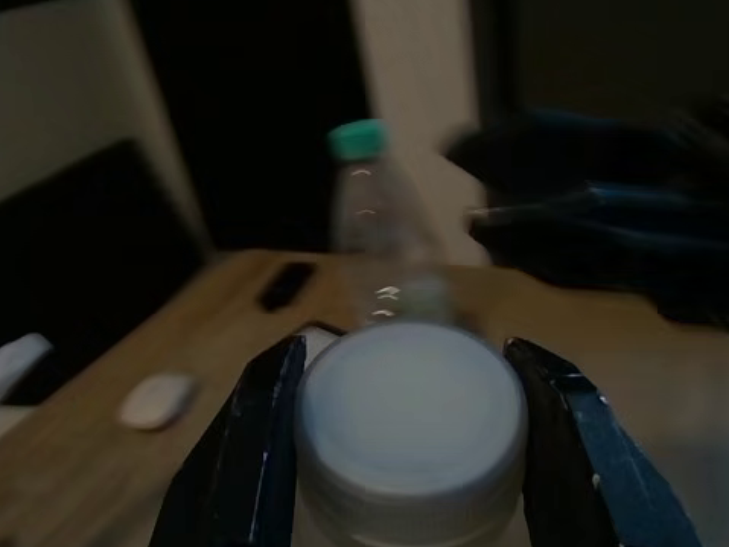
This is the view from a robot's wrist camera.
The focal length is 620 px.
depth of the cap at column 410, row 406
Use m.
About 0.091 m
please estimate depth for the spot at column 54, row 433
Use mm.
About 526 mm
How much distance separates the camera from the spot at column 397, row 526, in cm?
About 8.3 cm
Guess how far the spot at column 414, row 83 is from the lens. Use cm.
About 87.1 cm
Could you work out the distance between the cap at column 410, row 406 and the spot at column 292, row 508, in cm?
About 2.2 cm
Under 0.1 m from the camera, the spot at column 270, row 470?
Yes
